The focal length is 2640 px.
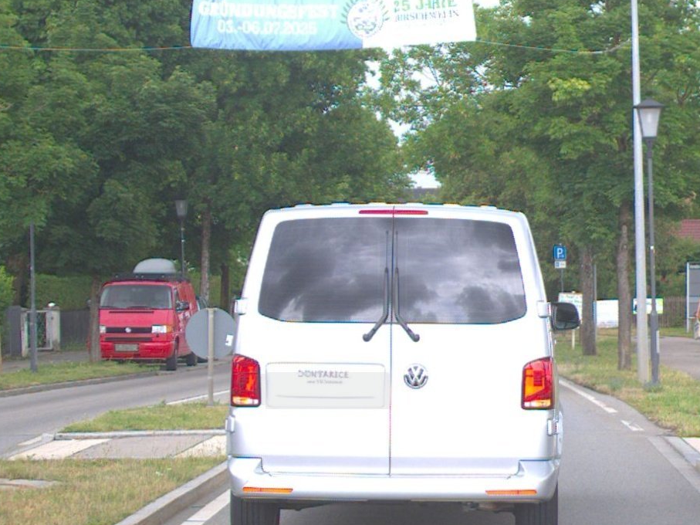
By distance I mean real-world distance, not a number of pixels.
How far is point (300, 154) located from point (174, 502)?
52.9 meters

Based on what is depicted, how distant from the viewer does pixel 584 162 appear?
46629mm

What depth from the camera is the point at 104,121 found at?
4662 centimetres

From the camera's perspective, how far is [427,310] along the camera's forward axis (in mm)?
13877

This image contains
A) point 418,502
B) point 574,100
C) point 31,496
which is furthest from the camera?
point 574,100

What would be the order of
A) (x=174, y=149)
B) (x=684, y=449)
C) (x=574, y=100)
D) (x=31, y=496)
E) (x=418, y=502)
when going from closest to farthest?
(x=418, y=502), (x=31, y=496), (x=684, y=449), (x=574, y=100), (x=174, y=149)

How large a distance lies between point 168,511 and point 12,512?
3.97 feet

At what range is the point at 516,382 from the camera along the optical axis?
13.9 metres

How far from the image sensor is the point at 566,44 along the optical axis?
4530 centimetres

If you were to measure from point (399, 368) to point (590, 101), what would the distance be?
3115cm

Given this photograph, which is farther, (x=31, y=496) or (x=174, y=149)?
(x=174, y=149)

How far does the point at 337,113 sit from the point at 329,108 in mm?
687

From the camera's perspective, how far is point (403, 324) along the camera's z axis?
14.0 metres

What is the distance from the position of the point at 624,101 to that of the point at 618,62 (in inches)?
27.3

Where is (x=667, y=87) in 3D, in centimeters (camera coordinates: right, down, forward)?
(571, -314, 4753)

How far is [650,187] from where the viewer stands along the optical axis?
4484 centimetres

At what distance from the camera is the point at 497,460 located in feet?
45.6

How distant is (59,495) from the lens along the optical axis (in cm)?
1857

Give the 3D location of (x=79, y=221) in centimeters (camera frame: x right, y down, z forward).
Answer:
(-509, -75, 5027)

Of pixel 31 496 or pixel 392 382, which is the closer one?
pixel 392 382

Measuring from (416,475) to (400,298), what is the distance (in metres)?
0.94

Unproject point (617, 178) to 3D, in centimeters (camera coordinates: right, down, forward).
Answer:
(459, -143, 4533)
